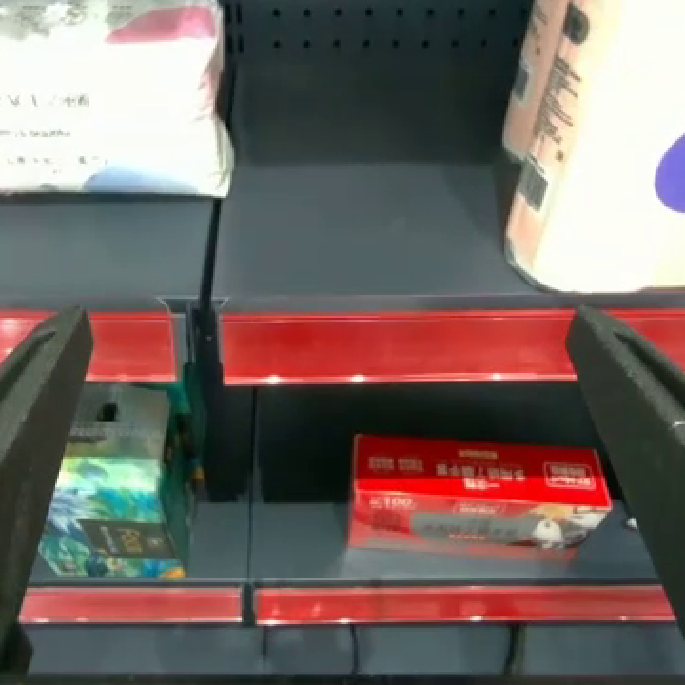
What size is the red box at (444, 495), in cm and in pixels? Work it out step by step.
True size ≈ 23.7 cm
Edges: (355, 491), (610, 505)
Size in pixels = √((610 - 355)² + (505 - 491)²) = 255 px
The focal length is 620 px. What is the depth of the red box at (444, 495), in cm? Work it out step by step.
Depth = focal length · true size / size in pixels = 620 · 23.7 / 255 = 57.6 cm
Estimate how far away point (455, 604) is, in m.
0.643
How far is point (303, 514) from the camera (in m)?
0.682
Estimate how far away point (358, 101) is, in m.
0.473
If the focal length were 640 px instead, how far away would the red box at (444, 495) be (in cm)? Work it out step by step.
Depth = focal length · true size / size in pixels = 640 · 23.7 / 255 = 59.5 cm
